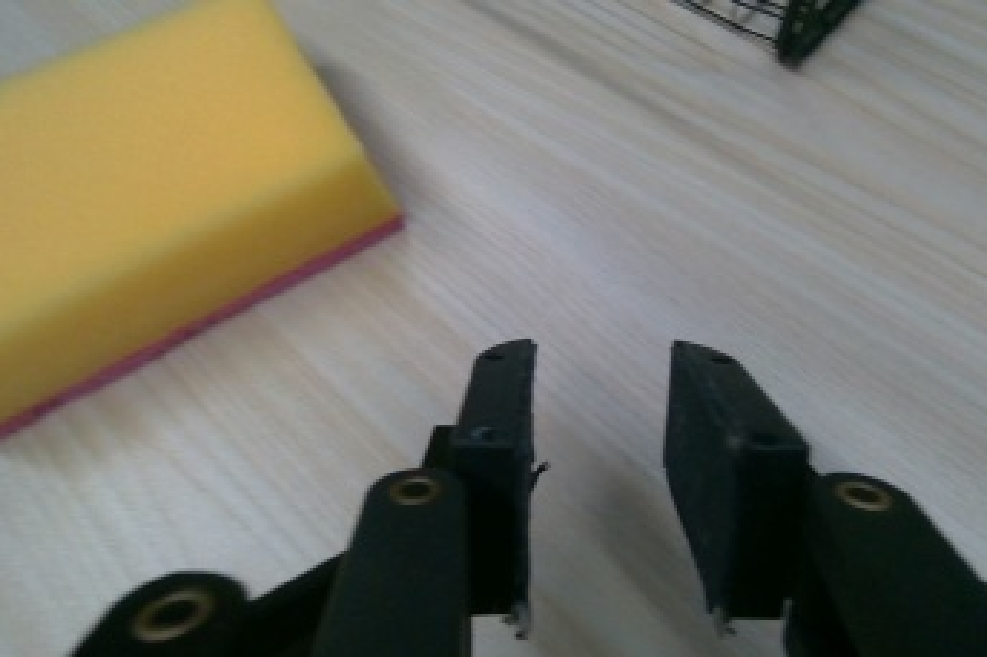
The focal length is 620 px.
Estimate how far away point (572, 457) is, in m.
0.13
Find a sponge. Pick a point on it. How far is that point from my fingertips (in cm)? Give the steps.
Where the fingertips would meet: at (587, 392), depth ≈ 11.2 cm
Sponge: at (156, 182), depth ≈ 13.2 cm
Forward = object depth - fingertip depth = 13.2 - 11.2 = 2.0 cm
Right of the fingertips ≈ -9.0 cm
Down from the fingertips ≈ -4.3 cm
Distance = √(forward² + right² + down²) = √(2.0² + (-9.0)² + (-4.3)²) = 10.2 cm
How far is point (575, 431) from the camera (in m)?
0.14
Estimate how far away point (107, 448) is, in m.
0.14
